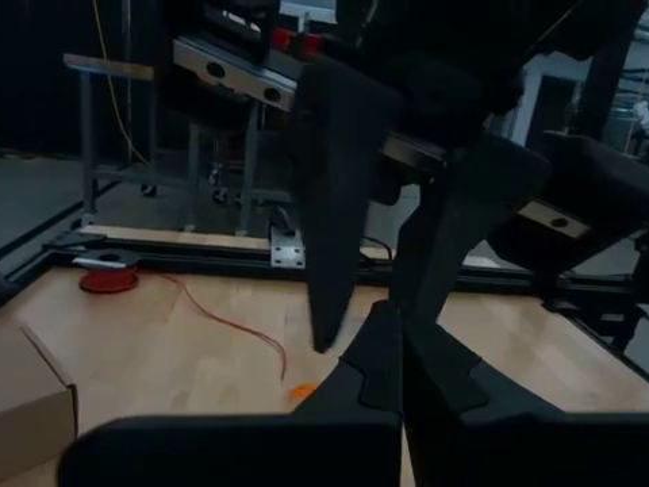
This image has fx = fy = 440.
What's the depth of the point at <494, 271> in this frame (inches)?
28.2 in
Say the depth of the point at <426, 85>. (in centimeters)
15.2 cm
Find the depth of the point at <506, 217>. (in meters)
0.143 m
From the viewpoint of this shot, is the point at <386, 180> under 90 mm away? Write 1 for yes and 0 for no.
0
